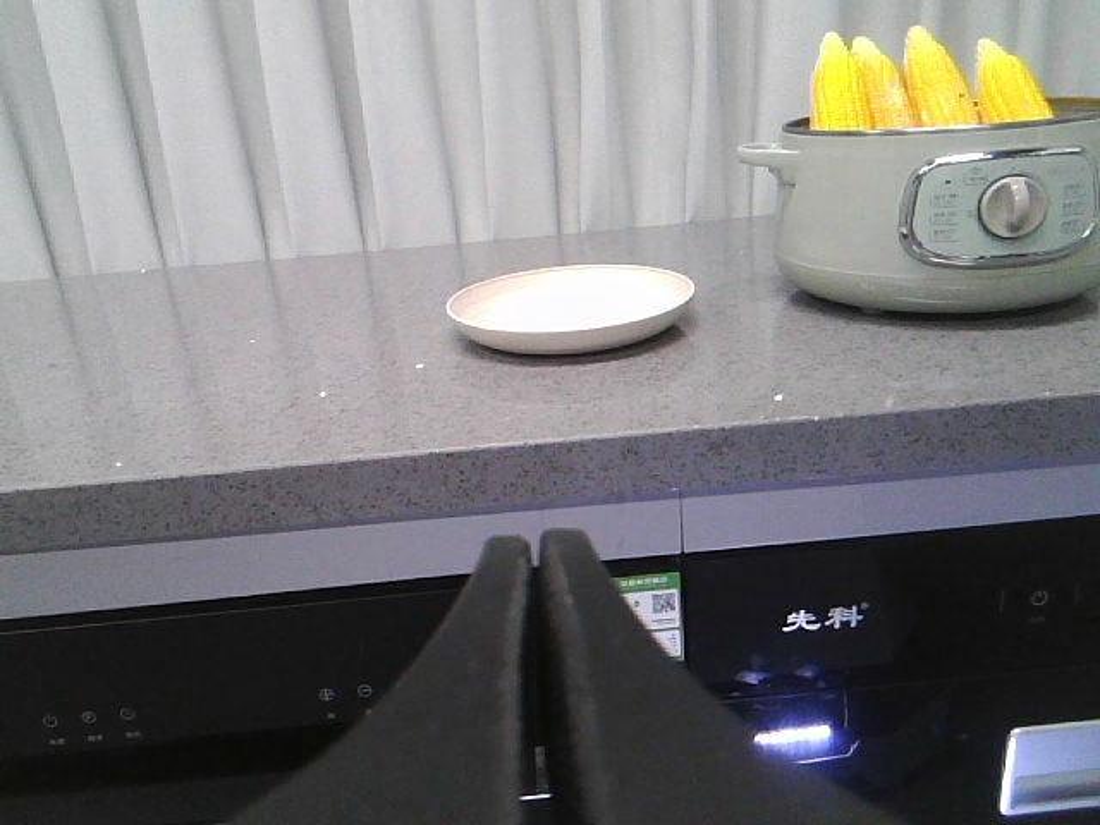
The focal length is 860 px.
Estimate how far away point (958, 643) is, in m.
0.552
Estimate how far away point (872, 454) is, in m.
0.489
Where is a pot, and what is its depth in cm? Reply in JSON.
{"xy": [953, 219], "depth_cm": 56.1}
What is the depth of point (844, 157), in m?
0.598
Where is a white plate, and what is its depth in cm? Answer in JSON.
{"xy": [586, 308], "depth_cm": 71.4}
